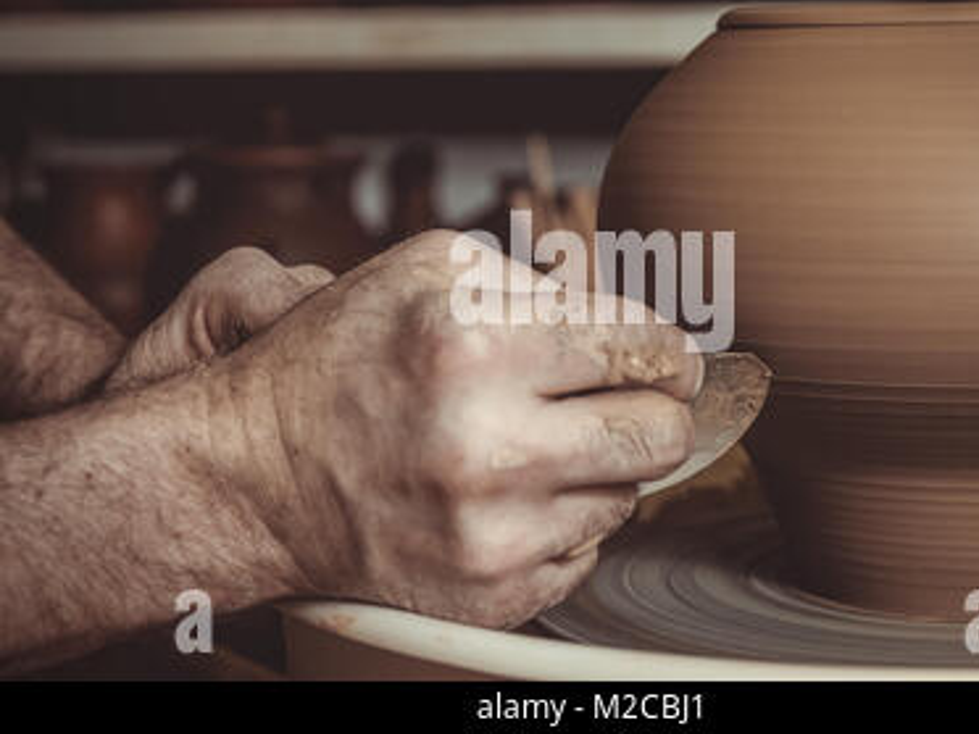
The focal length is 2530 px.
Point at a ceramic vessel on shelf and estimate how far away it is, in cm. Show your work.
Pixel: (269, 209)
Edge pixels: (172, 227), (351, 195)
Size in the image = √((351 − 172)² + (227 − 195)²) = 182 px
Real size ≈ 17.0 cm
Distance from the camera = focal length × real size / size in the image = 2530 × 17.0 / 182 = 236.3 cm
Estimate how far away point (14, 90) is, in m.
2.913
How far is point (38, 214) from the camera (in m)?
2.549
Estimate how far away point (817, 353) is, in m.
1.083
